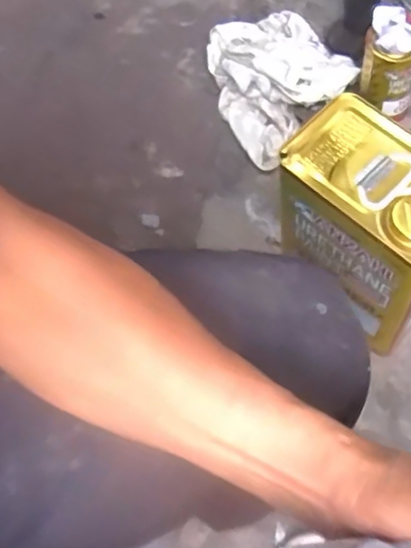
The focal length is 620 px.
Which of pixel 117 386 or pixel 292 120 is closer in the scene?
pixel 117 386

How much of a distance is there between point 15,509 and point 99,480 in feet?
0.172

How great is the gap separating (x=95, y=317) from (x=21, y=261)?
0.053 m

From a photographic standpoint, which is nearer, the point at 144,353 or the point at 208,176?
the point at 144,353

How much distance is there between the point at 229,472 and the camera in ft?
1.196

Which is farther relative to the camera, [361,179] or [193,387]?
[361,179]

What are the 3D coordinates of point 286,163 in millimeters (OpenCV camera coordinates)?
(69, -94, 518)

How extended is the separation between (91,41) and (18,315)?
68.5 cm

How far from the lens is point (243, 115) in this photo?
0.828 metres

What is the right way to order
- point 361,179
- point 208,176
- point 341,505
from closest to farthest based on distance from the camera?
point 341,505 → point 361,179 → point 208,176

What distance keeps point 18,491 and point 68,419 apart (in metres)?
0.047

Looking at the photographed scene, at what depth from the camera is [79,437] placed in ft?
1.375

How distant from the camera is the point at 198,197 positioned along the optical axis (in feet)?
2.653

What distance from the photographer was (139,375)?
366mm

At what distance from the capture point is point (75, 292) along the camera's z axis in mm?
371

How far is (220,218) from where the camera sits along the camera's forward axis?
79.3cm

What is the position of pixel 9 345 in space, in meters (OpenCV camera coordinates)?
(-0.109, 0.037, 0.383)

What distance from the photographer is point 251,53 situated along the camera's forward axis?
0.819 meters

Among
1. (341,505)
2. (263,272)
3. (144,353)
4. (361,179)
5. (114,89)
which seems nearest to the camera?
(341,505)

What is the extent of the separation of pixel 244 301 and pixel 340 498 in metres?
0.144

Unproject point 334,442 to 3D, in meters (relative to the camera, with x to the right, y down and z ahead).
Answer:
(0.069, 0.087, 0.341)

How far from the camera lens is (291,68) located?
81.3 cm

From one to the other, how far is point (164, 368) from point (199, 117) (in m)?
0.568
